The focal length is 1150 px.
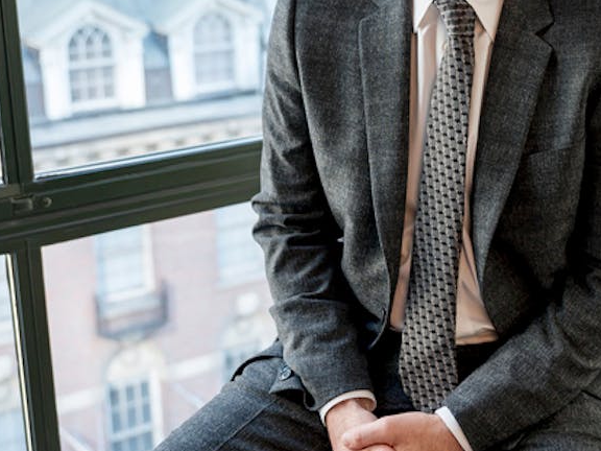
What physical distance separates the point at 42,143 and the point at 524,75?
37.3 inches

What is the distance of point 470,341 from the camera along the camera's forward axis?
1625 millimetres

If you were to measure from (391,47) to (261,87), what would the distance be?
2.64ft

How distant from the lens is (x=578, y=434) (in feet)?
4.88

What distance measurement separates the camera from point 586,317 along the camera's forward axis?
4.96 ft

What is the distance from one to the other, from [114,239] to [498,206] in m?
0.92

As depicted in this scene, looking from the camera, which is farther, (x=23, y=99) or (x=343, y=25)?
(x=23, y=99)

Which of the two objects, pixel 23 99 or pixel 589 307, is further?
pixel 23 99

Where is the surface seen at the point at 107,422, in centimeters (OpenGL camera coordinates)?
(-37, -38, -236)

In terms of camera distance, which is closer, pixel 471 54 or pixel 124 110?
pixel 471 54

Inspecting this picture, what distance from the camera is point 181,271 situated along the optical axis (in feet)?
7.66

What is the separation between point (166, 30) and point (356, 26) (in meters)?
0.68

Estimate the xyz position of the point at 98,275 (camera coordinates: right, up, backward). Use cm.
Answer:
(-37, -9, -222)

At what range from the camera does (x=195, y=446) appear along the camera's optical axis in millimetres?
1598

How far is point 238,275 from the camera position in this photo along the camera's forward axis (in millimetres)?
2422

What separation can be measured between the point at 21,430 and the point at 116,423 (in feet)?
0.72

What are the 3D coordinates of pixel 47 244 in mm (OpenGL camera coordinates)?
(-438, -31, -2092)

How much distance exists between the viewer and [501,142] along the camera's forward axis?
1.52m

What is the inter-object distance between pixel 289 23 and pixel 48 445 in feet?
3.22

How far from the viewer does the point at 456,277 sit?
158 cm

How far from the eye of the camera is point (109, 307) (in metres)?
2.26
